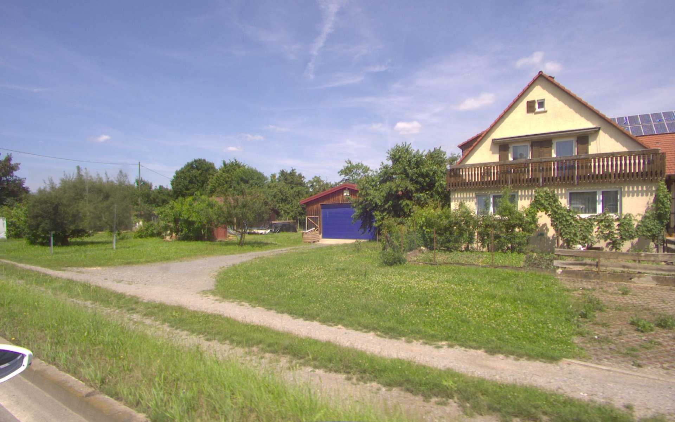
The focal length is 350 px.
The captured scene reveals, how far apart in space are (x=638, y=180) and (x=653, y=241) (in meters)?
2.59

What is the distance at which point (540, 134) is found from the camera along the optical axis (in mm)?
18777

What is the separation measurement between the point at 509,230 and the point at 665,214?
18.8 ft

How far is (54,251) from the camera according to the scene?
1787 cm

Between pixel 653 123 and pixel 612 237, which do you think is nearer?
pixel 612 237

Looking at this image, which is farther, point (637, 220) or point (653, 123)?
point (653, 123)

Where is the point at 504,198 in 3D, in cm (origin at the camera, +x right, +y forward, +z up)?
(886, 1833, 99)

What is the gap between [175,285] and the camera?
33.0 ft

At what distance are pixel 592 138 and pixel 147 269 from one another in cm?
2185

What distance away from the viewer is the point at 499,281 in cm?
923

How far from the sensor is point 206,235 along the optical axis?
26.7 meters

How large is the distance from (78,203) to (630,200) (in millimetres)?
27360

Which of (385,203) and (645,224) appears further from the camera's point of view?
(385,203)

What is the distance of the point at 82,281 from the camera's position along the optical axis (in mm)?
9990

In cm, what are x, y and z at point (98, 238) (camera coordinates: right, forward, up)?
(-1998, 2887, -167)

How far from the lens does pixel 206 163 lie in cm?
6636

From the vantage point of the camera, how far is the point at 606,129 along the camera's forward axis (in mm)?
17374

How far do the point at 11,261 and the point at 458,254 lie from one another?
758 inches

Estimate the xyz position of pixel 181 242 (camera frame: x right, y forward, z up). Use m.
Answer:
(-10.90, 24.13, -1.69)

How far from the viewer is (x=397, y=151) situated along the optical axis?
2570cm

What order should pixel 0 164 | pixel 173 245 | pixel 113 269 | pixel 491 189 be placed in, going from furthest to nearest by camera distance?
pixel 0 164, pixel 173 245, pixel 491 189, pixel 113 269

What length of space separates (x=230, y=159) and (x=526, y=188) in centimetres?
5263

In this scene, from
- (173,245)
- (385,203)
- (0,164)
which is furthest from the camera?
(0,164)
